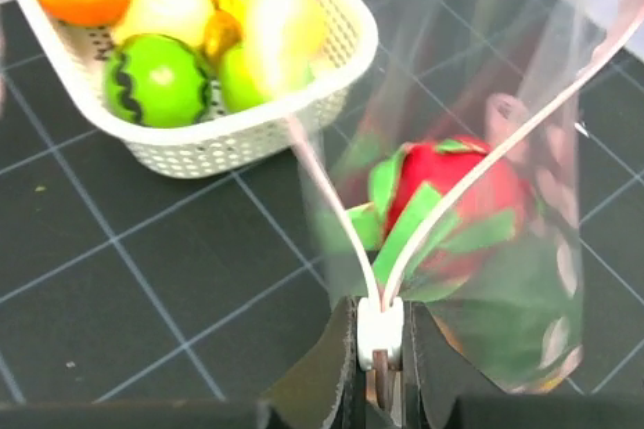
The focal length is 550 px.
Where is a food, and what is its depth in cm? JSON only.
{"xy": [157, 82], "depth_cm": 40.7}
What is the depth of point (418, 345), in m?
0.108
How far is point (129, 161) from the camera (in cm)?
45.8
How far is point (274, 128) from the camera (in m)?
0.428
